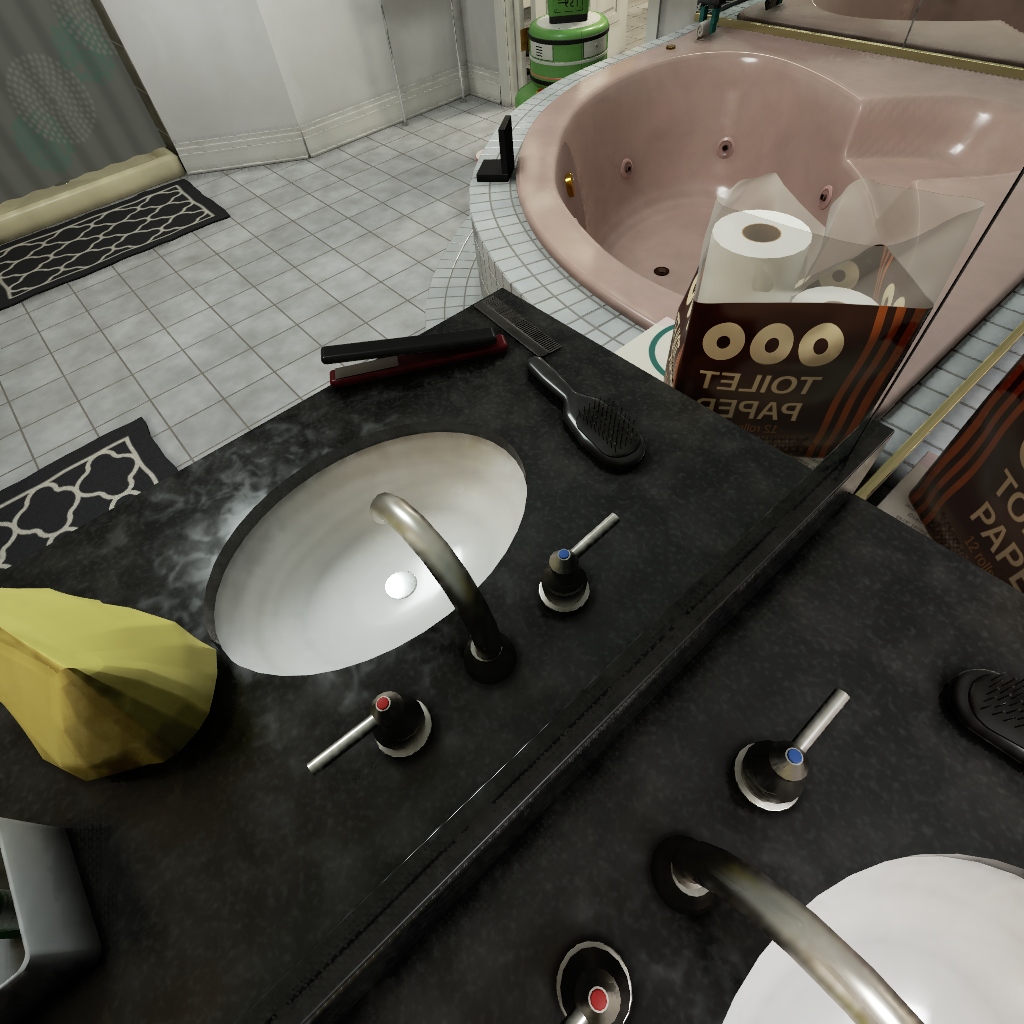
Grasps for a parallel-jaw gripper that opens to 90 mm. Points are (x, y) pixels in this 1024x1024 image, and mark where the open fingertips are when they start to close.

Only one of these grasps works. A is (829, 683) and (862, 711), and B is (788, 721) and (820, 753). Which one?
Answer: B

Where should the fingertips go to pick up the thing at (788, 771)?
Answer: [[779, 720], [822, 779]]

